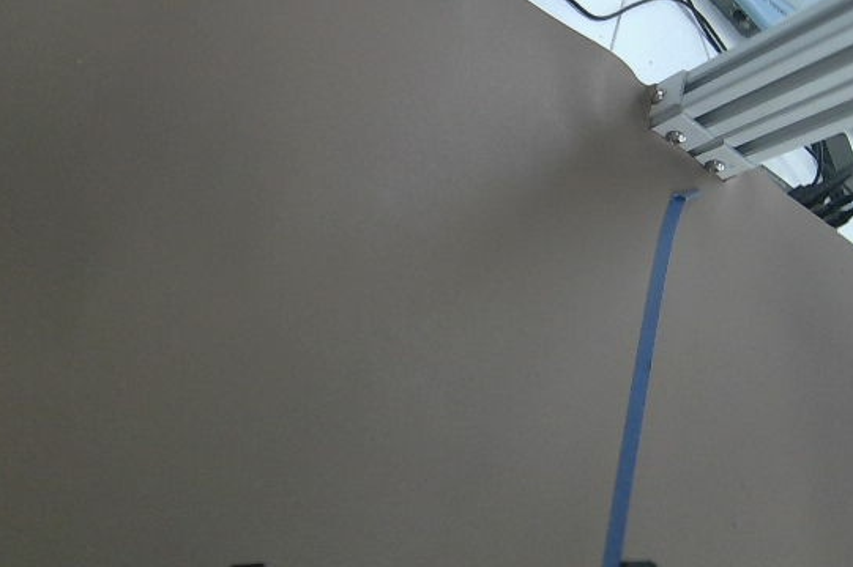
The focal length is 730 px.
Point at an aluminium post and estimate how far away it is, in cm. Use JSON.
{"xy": [768, 95], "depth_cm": 37.1}
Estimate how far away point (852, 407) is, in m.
0.436
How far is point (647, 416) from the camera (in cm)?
35.7
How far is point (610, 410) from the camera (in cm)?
34.7
